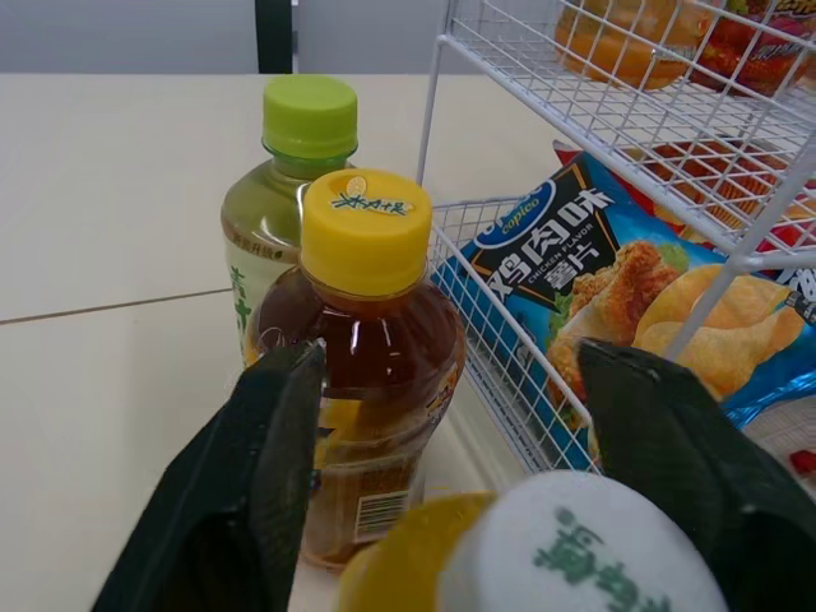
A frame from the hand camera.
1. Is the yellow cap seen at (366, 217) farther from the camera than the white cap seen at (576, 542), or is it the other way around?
the yellow cap
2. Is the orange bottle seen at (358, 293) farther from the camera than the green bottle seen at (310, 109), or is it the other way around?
the green bottle
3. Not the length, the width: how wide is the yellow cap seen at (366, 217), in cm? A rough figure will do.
3 centimeters
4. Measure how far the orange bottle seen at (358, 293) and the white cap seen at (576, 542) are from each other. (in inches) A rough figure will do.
3 inches
